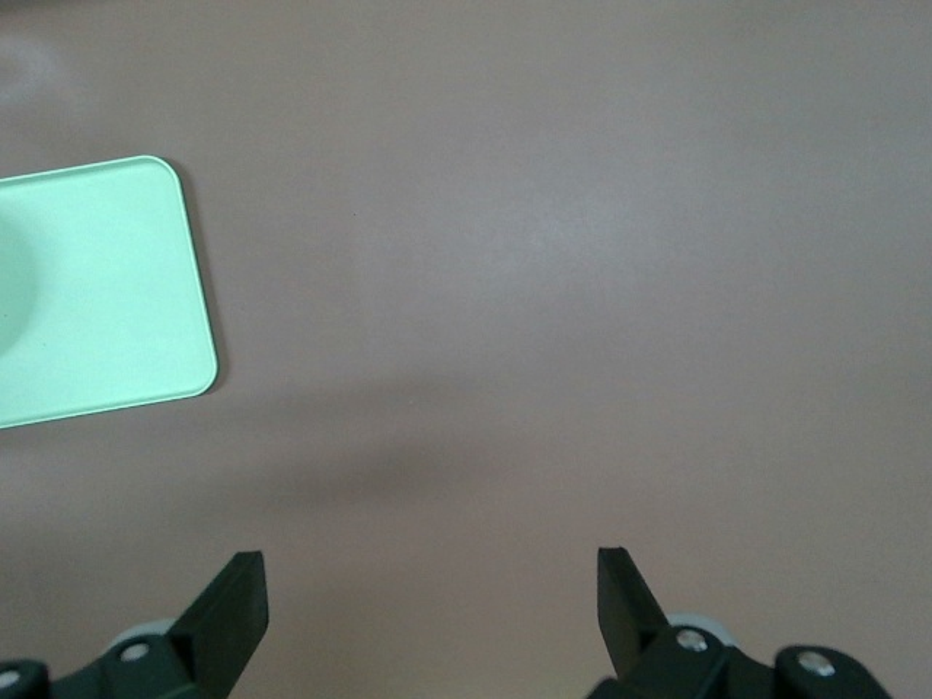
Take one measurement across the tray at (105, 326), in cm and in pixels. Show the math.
True size ~ 26.8 cm
Edge pixels: (70, 167), (111, 409)
Size in the image = sqrt((111 - 70)**2 + (409 - 167)**2) = 245 px
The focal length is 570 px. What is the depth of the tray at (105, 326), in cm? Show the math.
Depth = focal length * true size / size in the image = 570 * 26.8 / 245 = 62.4 cm
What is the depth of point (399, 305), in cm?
62.7
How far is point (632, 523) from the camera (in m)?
0.651
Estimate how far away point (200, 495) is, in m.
0.647
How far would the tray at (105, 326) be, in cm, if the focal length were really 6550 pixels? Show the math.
Depth = focal length * true size / size in the image = 6550 * 26.8 / 245 = 716.5 cm
